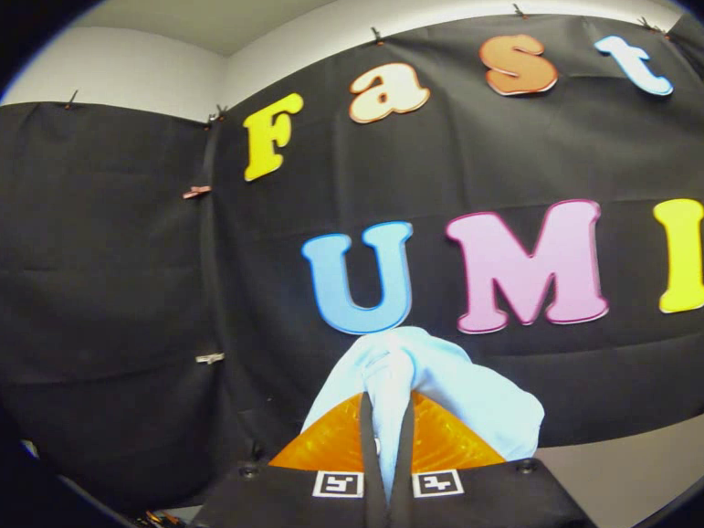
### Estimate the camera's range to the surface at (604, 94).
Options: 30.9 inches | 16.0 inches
16.0 inches

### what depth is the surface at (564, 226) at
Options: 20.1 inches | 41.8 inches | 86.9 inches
20.1 inches

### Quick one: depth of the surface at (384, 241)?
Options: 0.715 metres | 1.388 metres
0.715 metres

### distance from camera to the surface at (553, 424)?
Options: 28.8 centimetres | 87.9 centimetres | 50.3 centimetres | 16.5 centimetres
50.3 centimetres

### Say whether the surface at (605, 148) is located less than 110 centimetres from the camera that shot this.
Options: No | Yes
Yes

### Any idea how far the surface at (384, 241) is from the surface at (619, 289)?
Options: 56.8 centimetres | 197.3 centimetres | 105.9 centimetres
56.8 centimetres

